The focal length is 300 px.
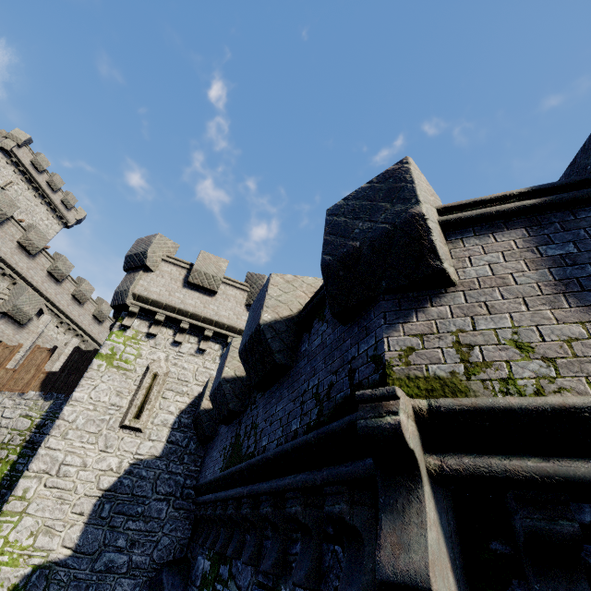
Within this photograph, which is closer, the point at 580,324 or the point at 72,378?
the point at 580,324

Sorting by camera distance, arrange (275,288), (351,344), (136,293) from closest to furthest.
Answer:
(351,344) < (275,288) < (136,293)

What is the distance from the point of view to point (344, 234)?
3.77 m

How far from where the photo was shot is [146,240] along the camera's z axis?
13.2 metres

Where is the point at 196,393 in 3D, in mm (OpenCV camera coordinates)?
(-3758, 3723, 11188)

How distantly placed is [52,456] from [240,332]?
23.2 ft

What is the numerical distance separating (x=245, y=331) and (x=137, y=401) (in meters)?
6.55

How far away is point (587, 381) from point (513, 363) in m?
0.42

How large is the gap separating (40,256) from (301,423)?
2874 centimetres

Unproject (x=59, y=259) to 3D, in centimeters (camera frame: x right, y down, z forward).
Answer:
(-1971, -297, 2469)

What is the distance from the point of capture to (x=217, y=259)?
1388 cm

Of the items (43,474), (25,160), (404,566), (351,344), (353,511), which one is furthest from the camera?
(25,160)

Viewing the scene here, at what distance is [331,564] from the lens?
3.13 metres

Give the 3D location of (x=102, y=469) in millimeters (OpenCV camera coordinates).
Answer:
(-5803, 5246, 8906)

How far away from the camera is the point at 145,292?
1204 centimetres

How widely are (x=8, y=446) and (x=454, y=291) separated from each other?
15412 mm

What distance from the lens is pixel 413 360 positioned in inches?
102

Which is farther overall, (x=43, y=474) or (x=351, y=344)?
(x=43, y=474)

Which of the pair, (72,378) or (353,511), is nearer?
(353,511)

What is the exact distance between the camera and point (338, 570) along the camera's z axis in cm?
300

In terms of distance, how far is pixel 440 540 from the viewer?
196cm

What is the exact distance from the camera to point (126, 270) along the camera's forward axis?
1278 cm

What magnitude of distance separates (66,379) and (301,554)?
13.1 metres
